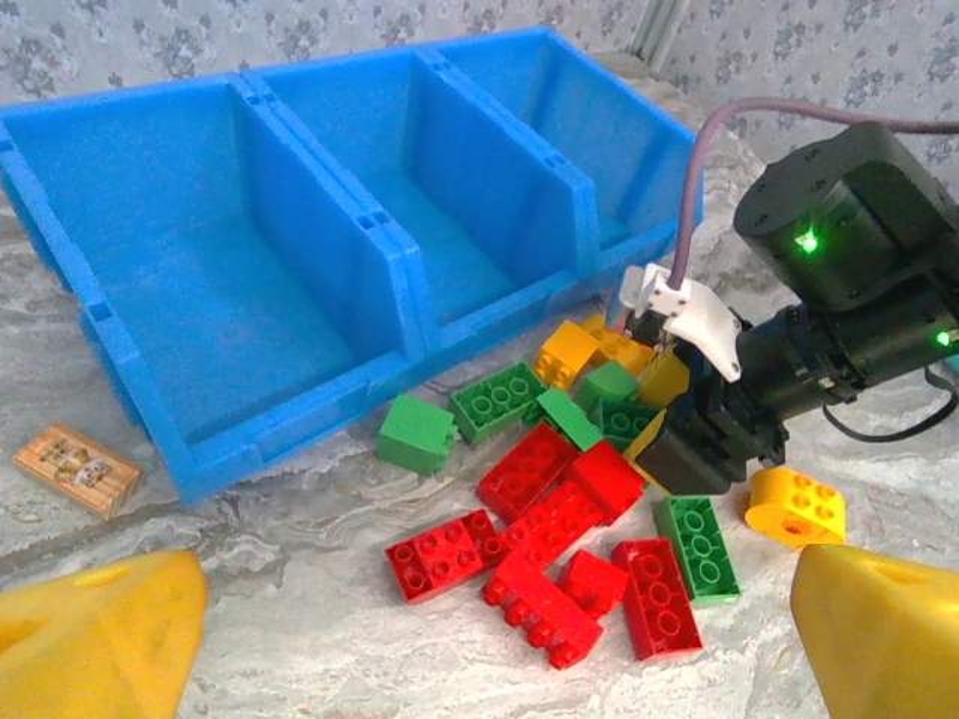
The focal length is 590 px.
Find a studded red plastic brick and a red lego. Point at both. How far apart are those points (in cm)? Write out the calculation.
Studded red plastic brick: at (531, 468), depth ~ 37.5 cm
Red lego: at (661, 620), depth ~ 33.6 cm
Offset in the image plane ~ 10.9 cm
Depth offset = 37.5 - 33.6 = 3.9 cm
Straight-line distance = sqrt(offset in the image plane**2 + depth offset**2) = sqrt(10.9**2 + 3.9**2) = 11.6 cm
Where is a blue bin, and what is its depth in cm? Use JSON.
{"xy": [285, 243], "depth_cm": 43.8}
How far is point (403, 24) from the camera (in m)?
0.65
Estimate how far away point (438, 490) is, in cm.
37.2
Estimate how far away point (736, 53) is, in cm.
79.7
